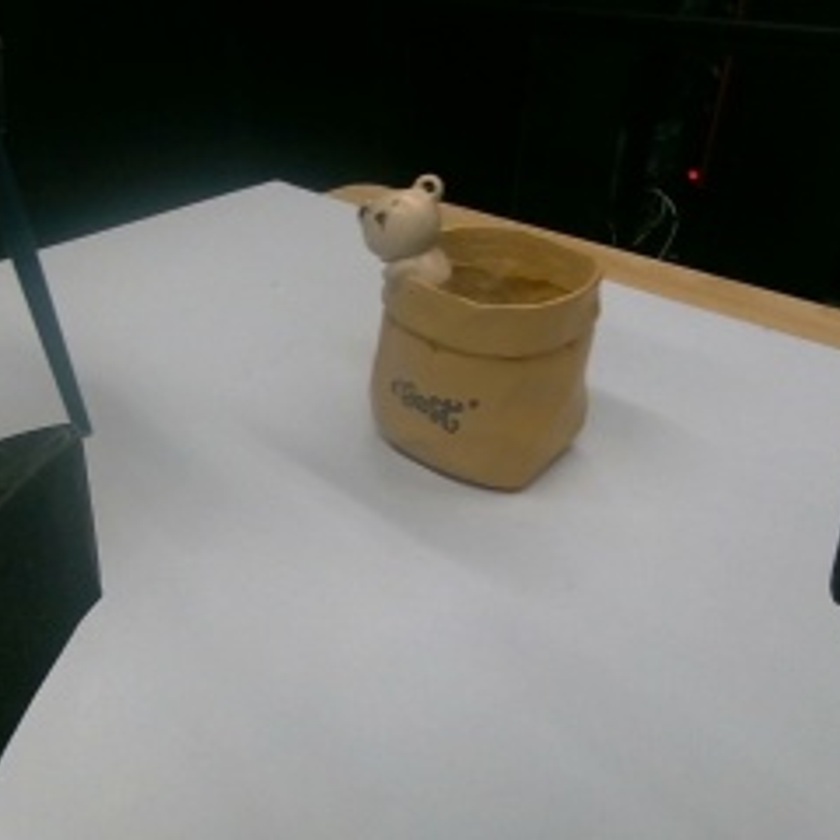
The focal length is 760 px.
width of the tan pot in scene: 3 inches
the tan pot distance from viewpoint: 10 inches
